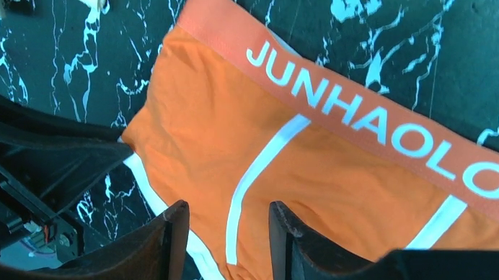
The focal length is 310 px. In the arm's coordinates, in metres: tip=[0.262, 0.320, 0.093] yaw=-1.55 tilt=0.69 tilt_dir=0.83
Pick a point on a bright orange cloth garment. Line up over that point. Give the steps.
Bright orange cloth garment: at (257, 130)
Where the gripper would land: (286, 157)
Offset right in the picture ≈ -0.022 m
Offset up in the picture ≈ 0.016 m
Picture right, in the arm's axes = (cos(yaw), sin(yaw)) = (cos(-1.55), sin(-1.55)) = (0.021, -1.000)
Picture up, in the arm's axes = (-sin(yaw), cos(yaw)) = (1.000, 0.021)
Move = offset right × picture right + offset up × picture up = -0.022 × (0.021, -1.000) + 0.016 × (1.000, 0.021) = (0.016, 0.022) m
Goal = tip + move = (0.262, 0.320) + (0.016, 0.022) = (0.278, 0.342) m
Length of the move = √(0.016² + 0.022²) = 0.027 m
Already lined up (within 0.02 m)? 0.027 ≥ 0.02, so no
